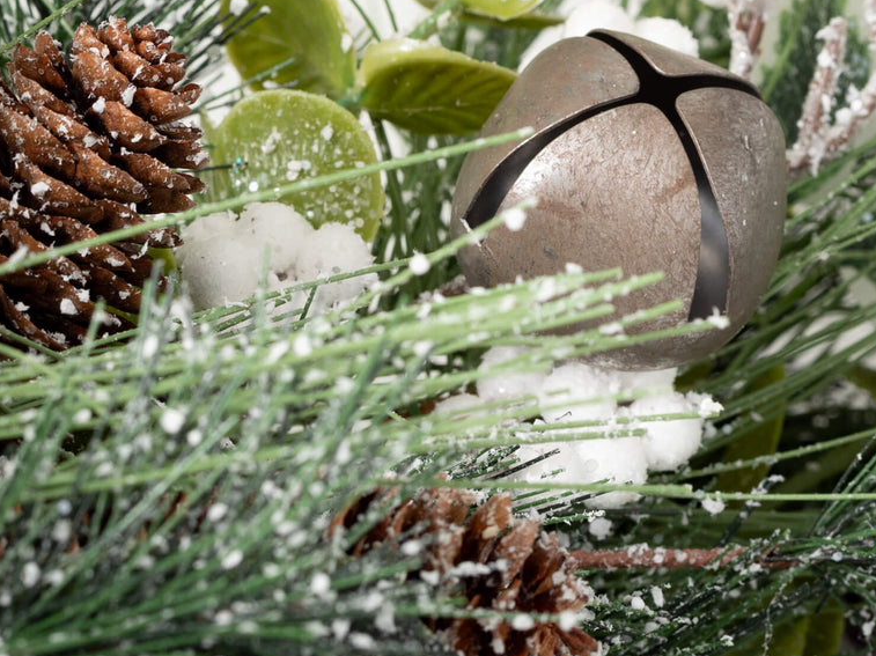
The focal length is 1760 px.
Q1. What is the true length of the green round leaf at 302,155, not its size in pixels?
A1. It's 0.021 m long.

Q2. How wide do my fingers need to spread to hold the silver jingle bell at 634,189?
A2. Roughly 0.036 m.

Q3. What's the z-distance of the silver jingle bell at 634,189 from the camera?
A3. Estimated at 0.194 m.

